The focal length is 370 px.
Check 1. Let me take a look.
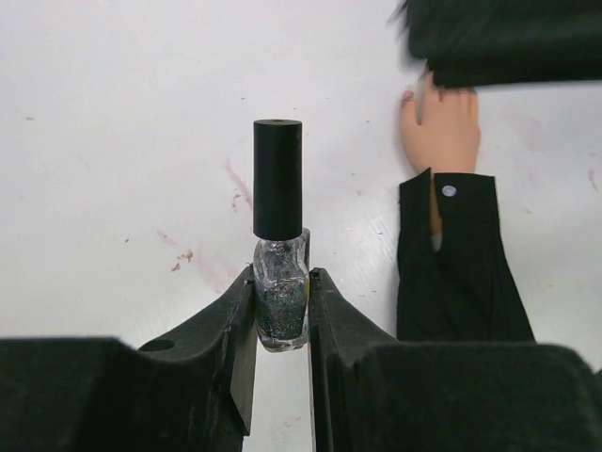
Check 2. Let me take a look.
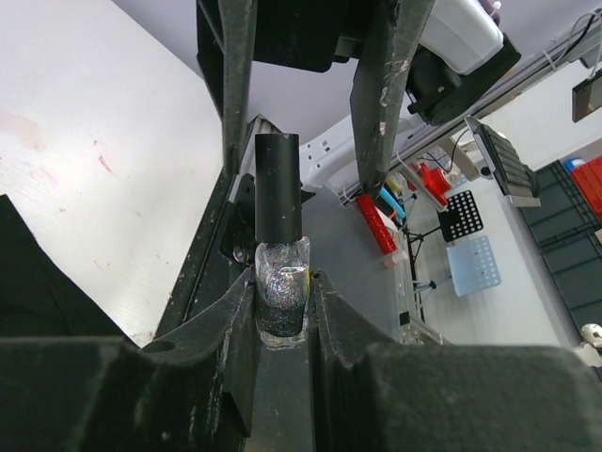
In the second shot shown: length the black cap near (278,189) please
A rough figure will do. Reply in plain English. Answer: The real-world length of the black cap near (278,189) comes to approximately 4 cm.
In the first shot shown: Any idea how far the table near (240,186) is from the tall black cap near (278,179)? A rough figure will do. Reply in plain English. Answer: The real-world distance between the table near (240,186) and the tall black cap near (278,179) is approximately 28 cm.
